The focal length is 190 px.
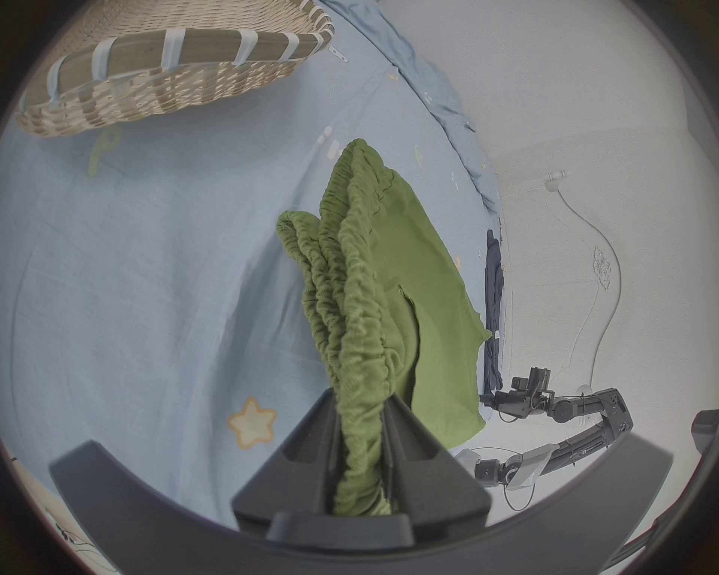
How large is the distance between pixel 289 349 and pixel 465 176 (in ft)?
2.48

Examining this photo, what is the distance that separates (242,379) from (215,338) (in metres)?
0.03

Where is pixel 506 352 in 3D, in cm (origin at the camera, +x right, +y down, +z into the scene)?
(72.9, 32.0, 78.8)

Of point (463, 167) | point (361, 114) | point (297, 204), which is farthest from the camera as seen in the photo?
point (463, 167)

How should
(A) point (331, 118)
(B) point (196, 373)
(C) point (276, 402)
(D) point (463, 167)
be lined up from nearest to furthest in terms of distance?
(B) point (196, 373) < (C) point (276, 402) < (A) point (331, 118) < (D) point (463, 167)

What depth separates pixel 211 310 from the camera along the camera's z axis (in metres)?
0.10

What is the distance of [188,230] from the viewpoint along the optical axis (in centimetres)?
8.9

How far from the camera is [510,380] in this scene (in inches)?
28.66

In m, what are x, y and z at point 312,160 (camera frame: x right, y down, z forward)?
(-0.041, -0.114, 0.151)

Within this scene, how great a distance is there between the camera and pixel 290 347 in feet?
0.43

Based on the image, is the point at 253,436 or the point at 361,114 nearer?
the point at 253,436

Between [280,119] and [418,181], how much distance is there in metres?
0.24

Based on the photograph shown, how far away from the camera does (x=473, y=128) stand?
599 millimetres

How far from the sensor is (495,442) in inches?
24.75

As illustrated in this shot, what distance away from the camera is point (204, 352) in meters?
0.09

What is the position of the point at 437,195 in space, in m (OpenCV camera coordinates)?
(0.156, -0.184, 0.346)

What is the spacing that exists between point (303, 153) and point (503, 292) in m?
1.02

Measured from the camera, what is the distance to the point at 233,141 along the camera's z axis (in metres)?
0.10

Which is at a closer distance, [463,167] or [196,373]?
[196,373]

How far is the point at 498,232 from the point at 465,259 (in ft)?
2.53

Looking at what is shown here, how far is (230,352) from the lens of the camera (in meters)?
0.10

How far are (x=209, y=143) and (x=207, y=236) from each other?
0.07 m

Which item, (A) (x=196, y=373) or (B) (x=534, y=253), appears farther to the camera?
(B) (x=534, y=253)
